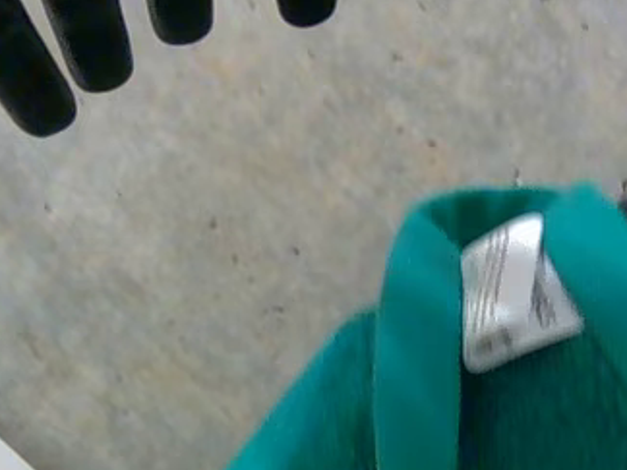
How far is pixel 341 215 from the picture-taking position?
45.4 cm

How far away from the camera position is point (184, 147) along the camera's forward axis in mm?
462

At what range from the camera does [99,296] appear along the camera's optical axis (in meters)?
0.46

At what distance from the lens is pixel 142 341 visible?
45.8 cm

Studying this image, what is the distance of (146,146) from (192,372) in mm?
139

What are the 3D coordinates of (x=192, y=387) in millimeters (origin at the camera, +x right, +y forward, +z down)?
(-73, 456, 93)

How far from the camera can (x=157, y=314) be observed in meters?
0.46

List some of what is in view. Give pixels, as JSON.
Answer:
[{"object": "white tag", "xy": [515, 293]}]

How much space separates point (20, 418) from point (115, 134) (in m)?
0.18

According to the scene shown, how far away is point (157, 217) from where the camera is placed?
1.510 feet

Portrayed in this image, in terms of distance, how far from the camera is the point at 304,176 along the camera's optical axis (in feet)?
1.50

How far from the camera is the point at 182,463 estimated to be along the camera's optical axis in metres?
0.45

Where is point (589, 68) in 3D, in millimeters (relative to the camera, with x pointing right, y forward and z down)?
(162, 455, -98)

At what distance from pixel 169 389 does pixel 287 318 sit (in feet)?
0.28

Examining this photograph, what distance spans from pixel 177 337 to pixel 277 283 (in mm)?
69
